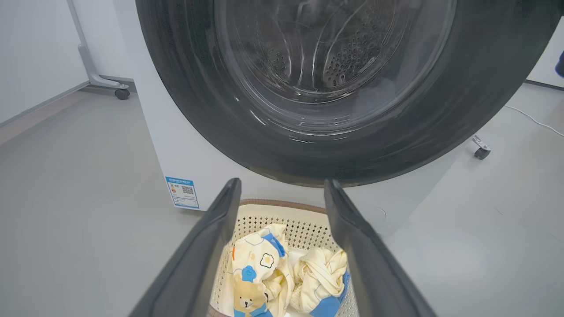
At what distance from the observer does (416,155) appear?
343 mm

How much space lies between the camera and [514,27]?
0.764ft

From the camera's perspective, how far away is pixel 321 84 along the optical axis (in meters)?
0.382

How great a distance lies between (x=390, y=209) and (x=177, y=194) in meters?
0.506

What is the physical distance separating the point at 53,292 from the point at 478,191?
125.4 centimetres

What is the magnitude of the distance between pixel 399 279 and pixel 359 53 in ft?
1.172

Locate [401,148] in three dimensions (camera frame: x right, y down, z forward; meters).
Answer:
(0.191, -0.011, 0.343)

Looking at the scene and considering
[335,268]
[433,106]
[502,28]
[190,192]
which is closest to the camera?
[502,28]

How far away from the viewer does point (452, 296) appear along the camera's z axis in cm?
48.4

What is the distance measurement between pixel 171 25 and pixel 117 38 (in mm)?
934

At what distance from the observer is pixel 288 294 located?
1.334ft

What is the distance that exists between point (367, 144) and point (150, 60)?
0.368 m

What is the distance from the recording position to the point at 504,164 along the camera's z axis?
949 mm

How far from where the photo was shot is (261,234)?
0.439 meters

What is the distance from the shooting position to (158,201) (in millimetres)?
605

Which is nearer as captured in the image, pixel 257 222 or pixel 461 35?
pixel 461 35

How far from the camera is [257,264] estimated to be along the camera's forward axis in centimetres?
38.3

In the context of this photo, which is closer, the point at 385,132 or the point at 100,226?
the point at 385,132

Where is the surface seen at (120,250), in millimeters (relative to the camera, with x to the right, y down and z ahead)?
(-369, 220, 491)

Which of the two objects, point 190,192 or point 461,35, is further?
point 190,192

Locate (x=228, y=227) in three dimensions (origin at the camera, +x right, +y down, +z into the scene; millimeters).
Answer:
(-21, 30, 89)

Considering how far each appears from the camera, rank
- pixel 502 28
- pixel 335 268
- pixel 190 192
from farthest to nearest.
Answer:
1. pixel 190 192
2. pixel 335 268
3. pixel 502 28

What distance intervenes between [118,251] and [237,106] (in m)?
0.447
